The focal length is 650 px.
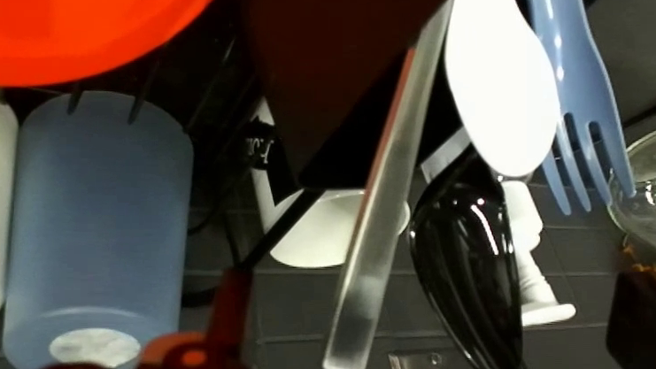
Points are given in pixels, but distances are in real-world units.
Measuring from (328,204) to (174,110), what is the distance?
10.4 cm

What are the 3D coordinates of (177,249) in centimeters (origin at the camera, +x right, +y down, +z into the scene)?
(-7.1, 3.1, 30.4)

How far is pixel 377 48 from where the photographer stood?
187mm

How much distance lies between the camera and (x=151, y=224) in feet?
0.947

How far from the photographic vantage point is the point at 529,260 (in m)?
0.249

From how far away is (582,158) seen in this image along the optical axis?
211mm

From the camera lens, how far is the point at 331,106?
8.03 inches

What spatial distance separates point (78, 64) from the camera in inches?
9.41

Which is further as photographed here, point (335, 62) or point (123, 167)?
point (123, 167)

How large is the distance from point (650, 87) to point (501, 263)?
0.375 metres

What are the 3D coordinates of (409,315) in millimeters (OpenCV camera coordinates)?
(57, 92, 451)

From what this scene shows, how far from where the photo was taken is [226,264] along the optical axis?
1.296ft

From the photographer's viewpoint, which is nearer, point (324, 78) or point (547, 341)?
point (324, 78)

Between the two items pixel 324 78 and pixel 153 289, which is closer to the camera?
pixel 324 78

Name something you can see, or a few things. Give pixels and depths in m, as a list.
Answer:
- blue fork (574, 63): 0.197 m
- blue cup (97, 223): 0.272 m
- black spoon-like utensil (468, 274): 0.209 m
- white spoon (500, 81): 0.186 m
- dark holder (358, 19): 0.194 m
- translucent handle (381, 231): 0.168 m

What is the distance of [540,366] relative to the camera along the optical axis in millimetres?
487

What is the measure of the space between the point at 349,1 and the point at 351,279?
8.6 cm

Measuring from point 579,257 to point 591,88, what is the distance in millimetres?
413
